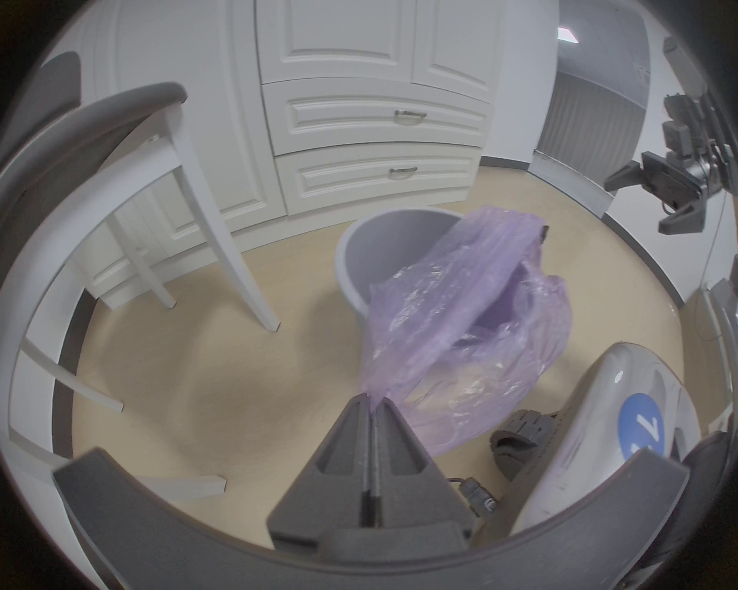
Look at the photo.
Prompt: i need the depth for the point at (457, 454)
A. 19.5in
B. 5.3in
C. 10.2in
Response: C

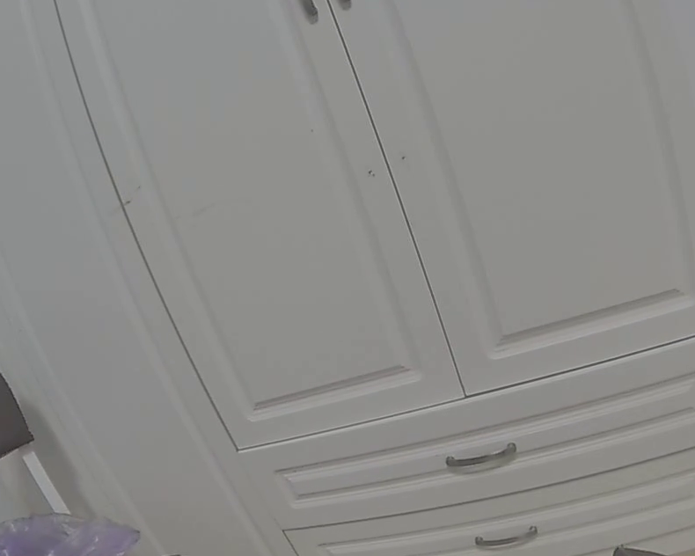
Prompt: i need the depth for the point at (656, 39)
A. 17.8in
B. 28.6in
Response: A

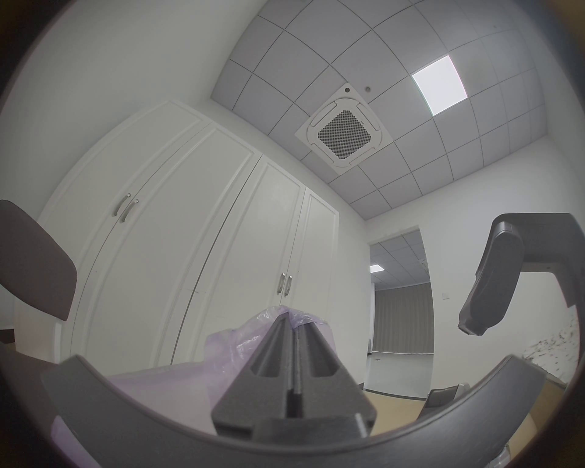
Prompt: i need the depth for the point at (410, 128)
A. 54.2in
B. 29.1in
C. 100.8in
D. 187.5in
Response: A

